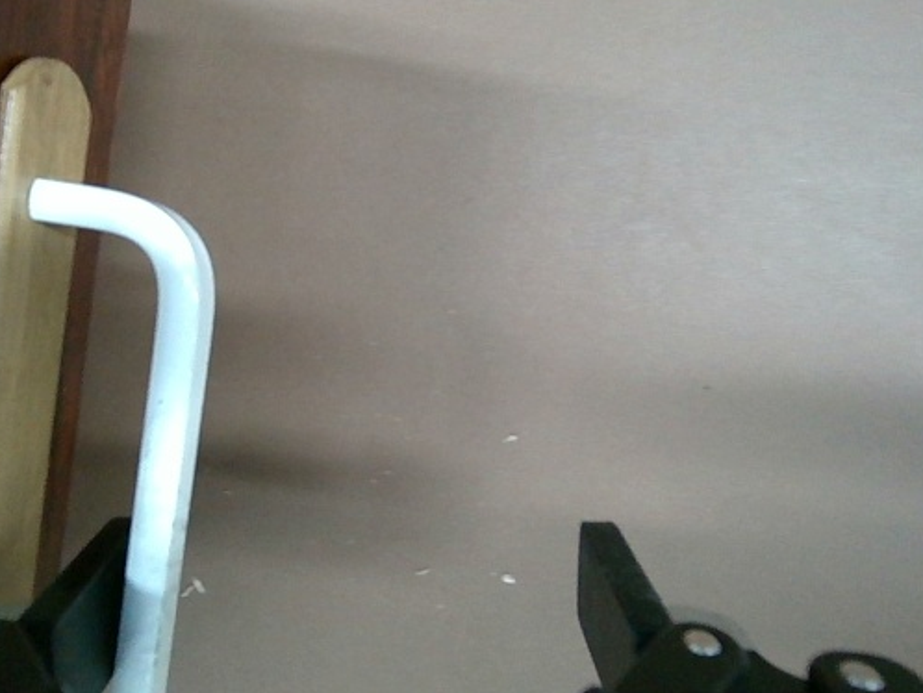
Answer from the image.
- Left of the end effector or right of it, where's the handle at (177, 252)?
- left
